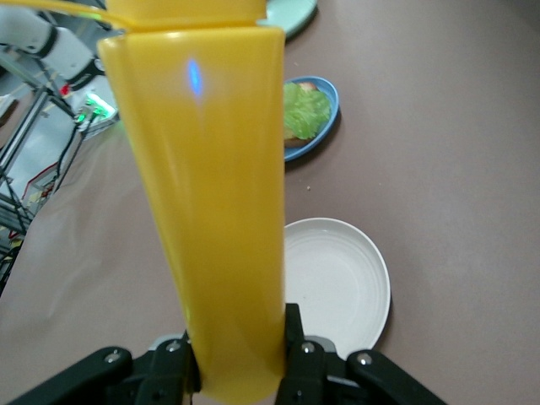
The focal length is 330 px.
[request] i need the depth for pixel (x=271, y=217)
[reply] 3.5 in.
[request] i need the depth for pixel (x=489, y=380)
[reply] 11.5 in.
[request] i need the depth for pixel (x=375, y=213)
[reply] 16.8 in.
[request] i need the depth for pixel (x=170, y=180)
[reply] 3.0 in.
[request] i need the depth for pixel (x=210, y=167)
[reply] 3.0 in.
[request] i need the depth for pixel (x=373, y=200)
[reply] 17.3 in.
